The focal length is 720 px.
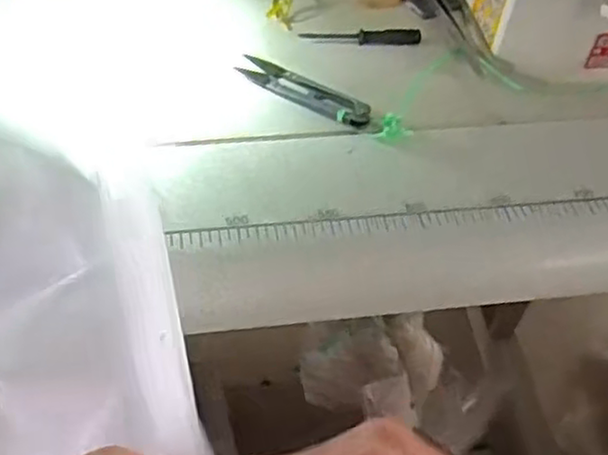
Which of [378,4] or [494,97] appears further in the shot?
[378,4]

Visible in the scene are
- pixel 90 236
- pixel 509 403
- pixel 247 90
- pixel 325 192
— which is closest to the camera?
pixel 90 236

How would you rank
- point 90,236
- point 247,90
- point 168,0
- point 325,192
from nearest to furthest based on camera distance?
point 90,236 < point 325,192 < point 247,90 < point 168,0

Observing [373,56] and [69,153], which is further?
[373,56]

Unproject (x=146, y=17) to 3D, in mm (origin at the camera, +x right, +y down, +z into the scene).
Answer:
(-106, -142, 482)

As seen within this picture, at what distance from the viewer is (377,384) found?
20.54 inches

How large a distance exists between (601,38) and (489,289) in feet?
0.594

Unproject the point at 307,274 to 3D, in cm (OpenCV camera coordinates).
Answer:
(0.2, 2.5, 37.4)

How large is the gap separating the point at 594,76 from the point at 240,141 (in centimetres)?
23.1

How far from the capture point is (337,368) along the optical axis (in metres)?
0.551

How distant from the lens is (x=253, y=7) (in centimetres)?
49.8

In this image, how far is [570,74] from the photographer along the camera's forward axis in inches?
18.35

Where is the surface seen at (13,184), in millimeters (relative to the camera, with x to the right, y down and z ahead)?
(-146, -21, 358)

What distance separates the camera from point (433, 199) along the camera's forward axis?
400 millimetres

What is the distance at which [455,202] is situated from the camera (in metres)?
0.399

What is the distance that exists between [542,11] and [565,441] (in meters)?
0.730

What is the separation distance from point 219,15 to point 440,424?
24.60 inches

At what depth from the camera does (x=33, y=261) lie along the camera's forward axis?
342 millimetres

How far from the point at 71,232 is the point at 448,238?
7.74 inches

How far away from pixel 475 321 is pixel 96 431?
815mm

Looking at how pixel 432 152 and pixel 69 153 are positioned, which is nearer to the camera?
pixel 69 153

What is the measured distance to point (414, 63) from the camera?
1.531 feet

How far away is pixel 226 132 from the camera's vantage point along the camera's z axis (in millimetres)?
416
